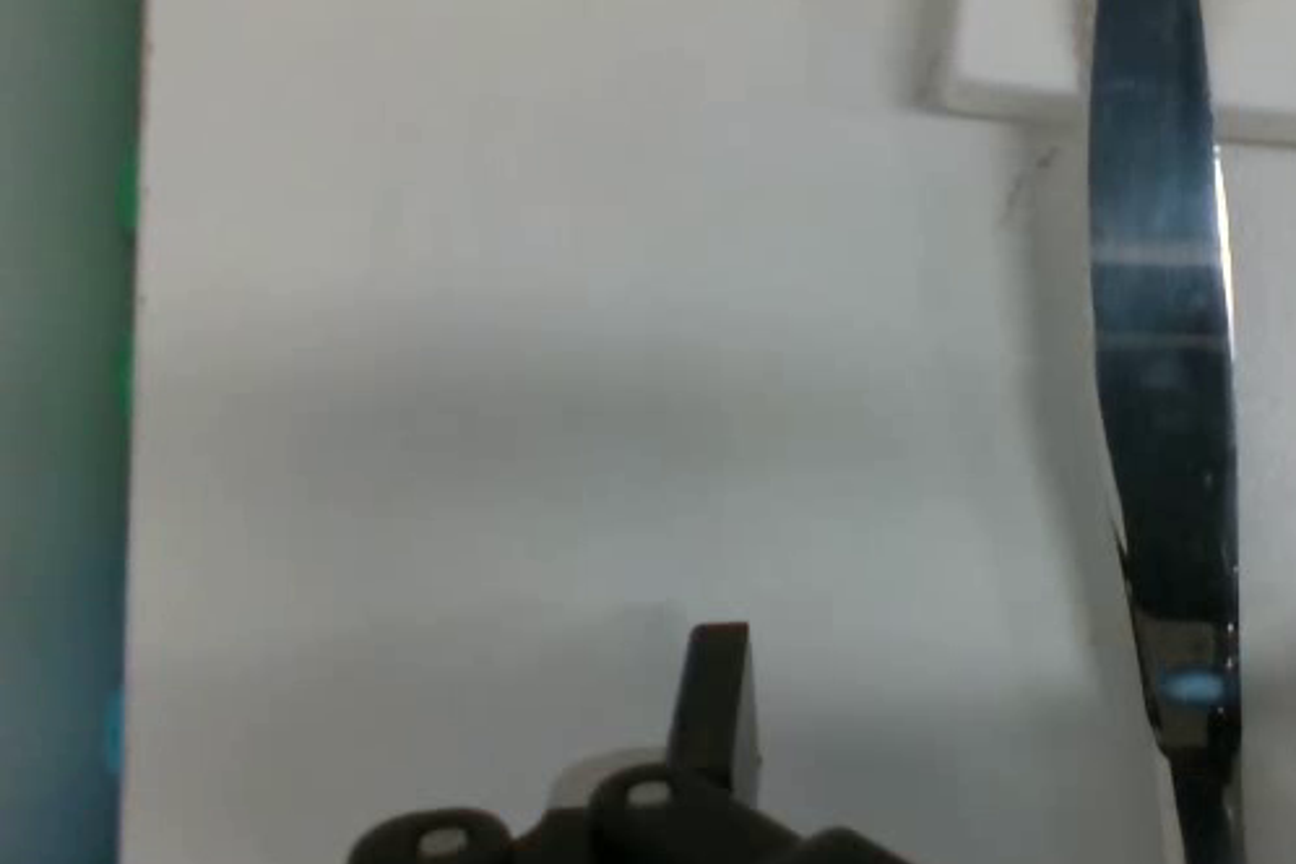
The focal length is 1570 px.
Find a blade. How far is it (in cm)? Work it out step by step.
Pixel: (1154, 170)
Edge pixels: (1099, 380), (1232, 373)
Size in the image = √((1232 − 1099)² + (380 − 373)²) = 133 px
Physical size ≈ 1.6 cm
Depth = focal length × physical size / size in the image = 1570 × 1.6 / 133 = 18.9 cm
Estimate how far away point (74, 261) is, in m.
0.22
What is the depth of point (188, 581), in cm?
21.9
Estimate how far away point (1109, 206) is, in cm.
19.4
